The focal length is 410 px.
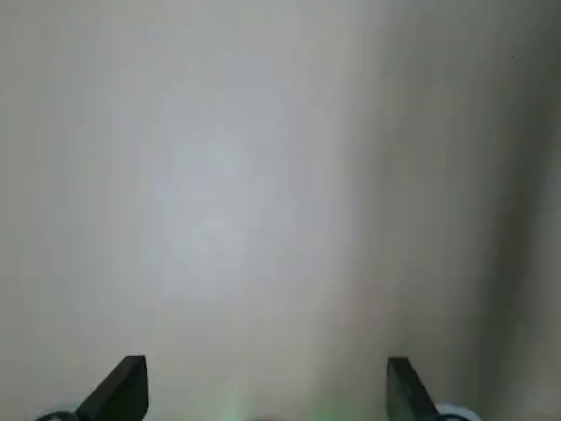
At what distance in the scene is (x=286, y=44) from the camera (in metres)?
0.572

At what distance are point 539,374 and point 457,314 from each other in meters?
0.187

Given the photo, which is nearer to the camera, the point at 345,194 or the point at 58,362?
the point at 345,194

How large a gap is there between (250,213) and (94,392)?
514 mm

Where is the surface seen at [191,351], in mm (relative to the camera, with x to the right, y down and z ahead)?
(-149, 238, 679)

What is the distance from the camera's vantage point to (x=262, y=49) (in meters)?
0.574

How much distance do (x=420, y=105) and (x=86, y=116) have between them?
482 mm

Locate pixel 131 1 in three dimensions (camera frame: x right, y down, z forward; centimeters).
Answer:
(-20.1, -28.3, 57.0)

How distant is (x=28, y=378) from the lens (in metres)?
0.706

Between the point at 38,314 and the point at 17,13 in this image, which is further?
the point at 38,314

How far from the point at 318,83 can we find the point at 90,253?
0.438 m

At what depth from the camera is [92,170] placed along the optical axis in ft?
2.041

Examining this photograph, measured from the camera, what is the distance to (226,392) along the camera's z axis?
27.28 inches

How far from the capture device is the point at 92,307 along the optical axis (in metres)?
0.670

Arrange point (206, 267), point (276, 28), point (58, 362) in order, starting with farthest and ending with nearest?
point (58, 362) → point (206, 267) → point (276, 28)

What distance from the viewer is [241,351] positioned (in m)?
0.675

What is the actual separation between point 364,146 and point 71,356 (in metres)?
0.598

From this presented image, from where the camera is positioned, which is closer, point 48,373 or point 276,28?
point 276,28

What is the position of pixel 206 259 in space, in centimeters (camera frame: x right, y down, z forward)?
(-11.6, 7.8, 64.4)

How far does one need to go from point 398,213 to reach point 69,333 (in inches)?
22.66

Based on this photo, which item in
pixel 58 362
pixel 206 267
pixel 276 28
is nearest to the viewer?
pixel 276 28

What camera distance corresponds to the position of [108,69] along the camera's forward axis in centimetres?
59.0

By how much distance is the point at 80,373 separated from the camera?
69.8 cm
